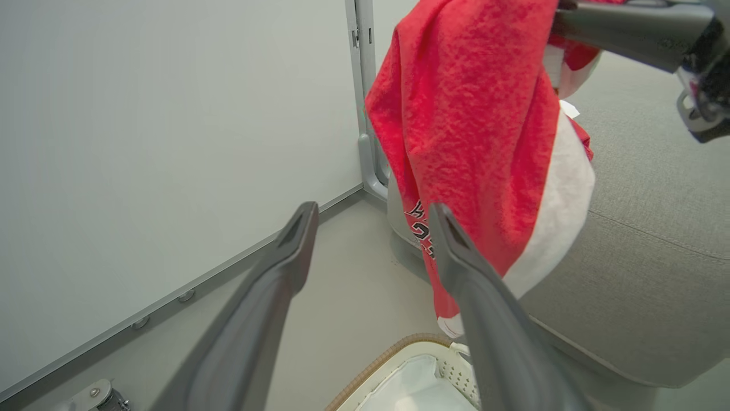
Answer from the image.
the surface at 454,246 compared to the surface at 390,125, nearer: the surface at 454,246
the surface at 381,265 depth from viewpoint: 68.5 cm
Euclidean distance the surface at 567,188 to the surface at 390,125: 10.3 cm
